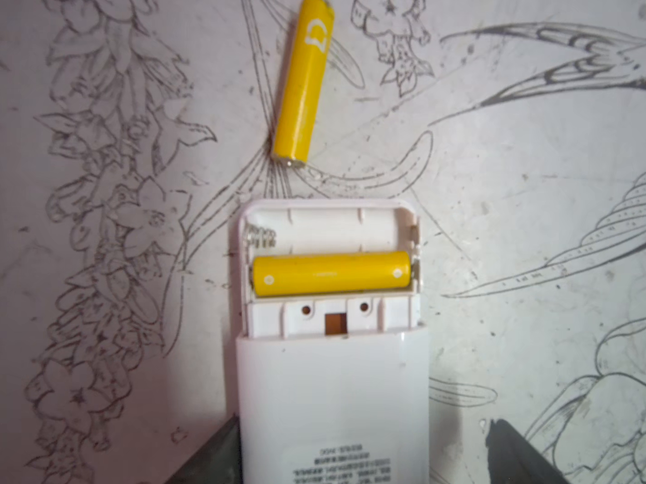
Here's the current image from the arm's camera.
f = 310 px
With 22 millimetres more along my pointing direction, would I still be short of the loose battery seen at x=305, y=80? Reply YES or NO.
YES
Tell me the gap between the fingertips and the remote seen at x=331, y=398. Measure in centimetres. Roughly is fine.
Around 2 centimetres
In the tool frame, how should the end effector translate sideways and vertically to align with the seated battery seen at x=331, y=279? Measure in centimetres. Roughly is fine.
1 centimetre to the left, 5 centimetres up
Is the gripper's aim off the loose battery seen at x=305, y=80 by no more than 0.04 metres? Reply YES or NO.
NO
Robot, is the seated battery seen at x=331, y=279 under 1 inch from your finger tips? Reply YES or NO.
NO
